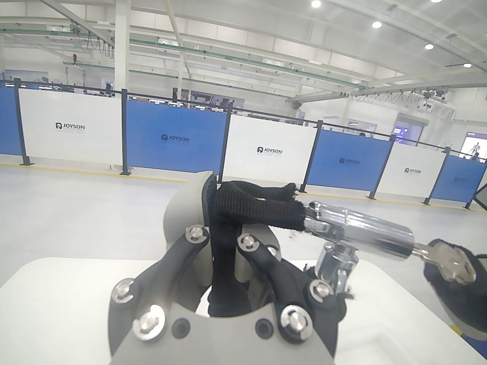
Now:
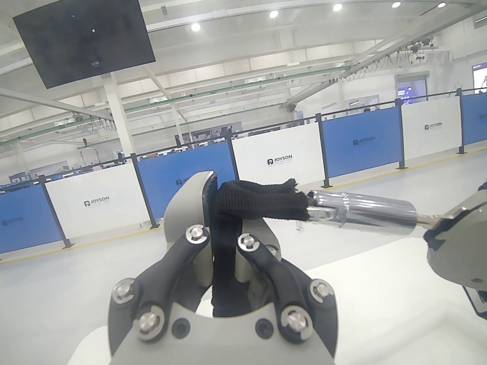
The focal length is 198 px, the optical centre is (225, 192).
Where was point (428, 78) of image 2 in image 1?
[426, 127]
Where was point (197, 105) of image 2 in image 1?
[207, 64]
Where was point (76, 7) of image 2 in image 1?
out of view
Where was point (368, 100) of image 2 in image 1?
[366, 125]
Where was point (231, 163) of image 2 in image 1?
[222, 139]
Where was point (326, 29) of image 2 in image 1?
[359, 41]
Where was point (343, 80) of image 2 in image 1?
[353, 97]
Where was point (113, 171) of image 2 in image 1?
[96, 101]
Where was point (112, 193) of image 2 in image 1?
[89, 124]
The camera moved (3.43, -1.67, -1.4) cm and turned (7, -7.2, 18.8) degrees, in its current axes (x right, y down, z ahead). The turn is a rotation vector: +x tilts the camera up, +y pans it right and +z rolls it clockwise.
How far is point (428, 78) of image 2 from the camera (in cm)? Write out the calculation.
Same point in image 1: (426, 127)
Lens distortion: too large to triangulate
Depth by eye ≈ 497.6 cm
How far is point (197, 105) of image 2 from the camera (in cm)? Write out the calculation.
Same point in image 1: (207, 64)
Lens distortion: small
With the camera's turn undone = (207, 64) rotated by (-7, 7.2, -18.8) degrees = (199, 105)
Disparity in x = 199 − 197 = 2 px, too small to triangulate
Depth by eye ≈ 574.1 cm
